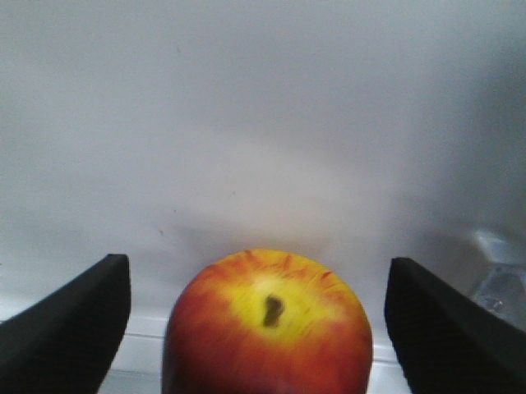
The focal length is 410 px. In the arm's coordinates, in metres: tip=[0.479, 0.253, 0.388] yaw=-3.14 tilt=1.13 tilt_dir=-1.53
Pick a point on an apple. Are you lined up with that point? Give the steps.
Apple: pixel (267, 328)
Where the gripper would land if it went straight down: (264, 306)
Error right in the image ≈ 0.001 m
Error up in the image ≈ -0.008 m
Image right, in the arm's axes = (cos(yaw), sin(yaw)) = (cos(-3.14), sin(-3.14)) = (-1.000, -0.002)
Image up, in the arm's axes = (-sin(yaw), cos(yaw)) = (0.002, -1.000)
Move = error right × image right + error up × image up = 0.001 × (-1.000, -0.002) + (-0.008) × (0.002, -1.000) = (-0.001, 0.008) m
Goal = tip + move = (0.479, 0.253) + (-0.001, 0.008) = (0.478, 0.261) m
Distance to move = √((-0.001)² + 0.008²) = 0.008 m
Lined up (within 0.02 m)? 0.008 < 0.02, so yes
